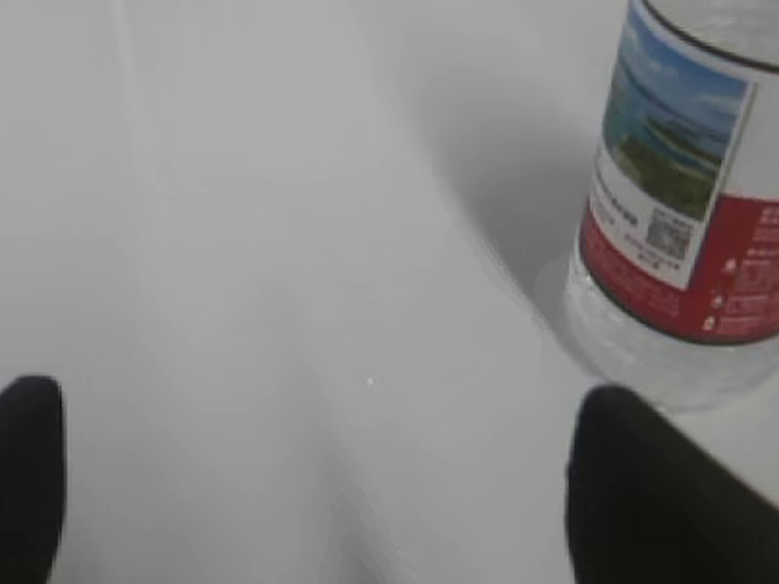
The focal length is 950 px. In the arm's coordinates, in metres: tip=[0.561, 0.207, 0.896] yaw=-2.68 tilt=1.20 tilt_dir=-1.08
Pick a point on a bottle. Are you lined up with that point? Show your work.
Bottle: pixel (754, 110)
Going straight down, the gripper lands: below the image
Error right in the image ≈ 0.088 m
Error up in the image ≈ 0.088 m
Image right, in the arm's axes = (cos(yaw), sin(yaw)) = (cos(-2.68), sin(-2.68)) = (-0.895, -0.445)
Image up, in the arm's axes = (-sin(yaw), cos(yaw)) = (0.445, -0.895)
Move = error right × image right + error up × image up = 0.088 × (-0.895, -0.445) + 0.088 × (0.445, -0.895) = (-0.040, -0.118) m
Goal = tip + move = (0.561, 0.207) + (-0.040, -0.118) = (0.521, 0.089) m
Length of the move = √((-0.040)² + (-0.118)²) = 0.125 m
Lined up (within 0.02 m)? 0.125 ≥ 0.02, so no
